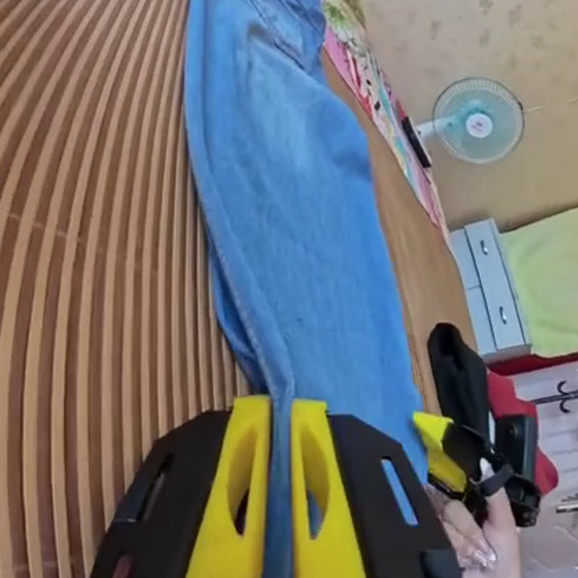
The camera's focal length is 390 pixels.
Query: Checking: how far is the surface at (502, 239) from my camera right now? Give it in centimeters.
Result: 252.3 centimeters, roughly.
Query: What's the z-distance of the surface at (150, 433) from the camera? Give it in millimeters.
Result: The camera is 122 millimeters from the surface at (150, 433).
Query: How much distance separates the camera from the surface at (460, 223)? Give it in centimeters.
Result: It's about 257.4 centimeters away.
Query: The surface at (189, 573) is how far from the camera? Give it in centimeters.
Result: That's 5.8 centimeters.
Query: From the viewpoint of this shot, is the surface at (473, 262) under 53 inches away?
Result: no
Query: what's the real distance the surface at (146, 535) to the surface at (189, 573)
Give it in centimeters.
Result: ~1.3 centimeters
